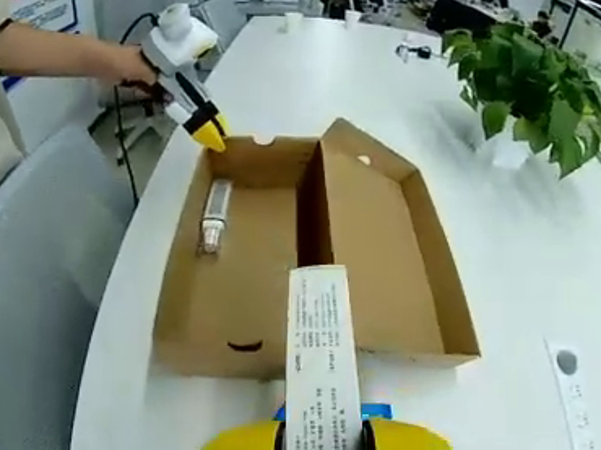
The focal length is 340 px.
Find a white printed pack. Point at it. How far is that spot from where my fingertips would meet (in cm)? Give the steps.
Where the fingertips would meet: pixel (353, 411), depth: about 12.8 cm
White printed pack: pixel (322, 390), depth: about 12.1 cm
Forward = object depth - fingertip depth = 12.1 - 12.8 = -0.7 cm
Right of the fingertips: about -1.2 cm
Down from the fingertips: about -1.1 cm
Total distance = sqrt(forward^2 + right^2 + down^2) = sqrt((-0.7)^2 + (-1.2)^2 + (-1.1)^2) = 1.8 cm
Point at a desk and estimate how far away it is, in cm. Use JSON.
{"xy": [566, 278], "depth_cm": 46.0}
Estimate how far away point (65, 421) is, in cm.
27.2
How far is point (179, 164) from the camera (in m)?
0.511
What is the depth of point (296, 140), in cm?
42.9
